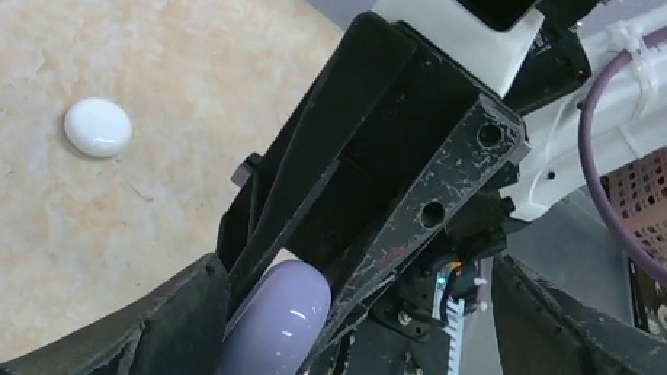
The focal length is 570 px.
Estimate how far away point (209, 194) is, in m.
0.495
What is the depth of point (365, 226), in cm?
22.2
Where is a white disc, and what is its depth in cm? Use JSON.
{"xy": [96, 127], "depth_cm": 43.9}
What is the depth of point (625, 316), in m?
0.816
